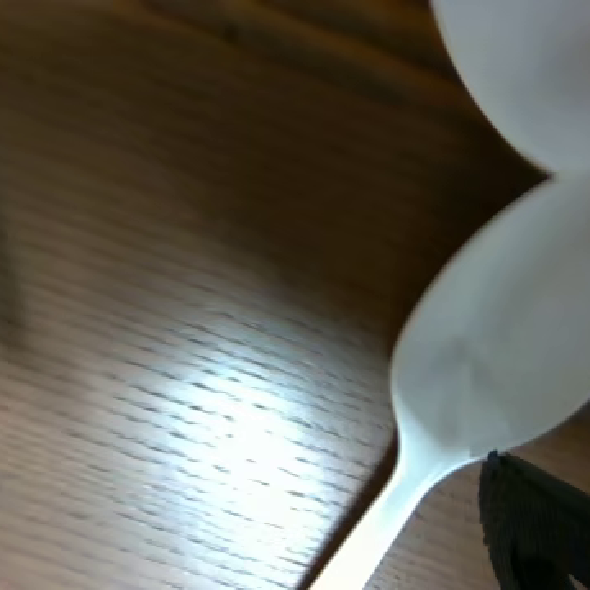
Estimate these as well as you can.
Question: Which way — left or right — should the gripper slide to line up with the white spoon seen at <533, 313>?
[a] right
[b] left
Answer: [a] right

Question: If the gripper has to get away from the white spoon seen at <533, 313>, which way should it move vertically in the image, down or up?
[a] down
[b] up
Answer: [a] down

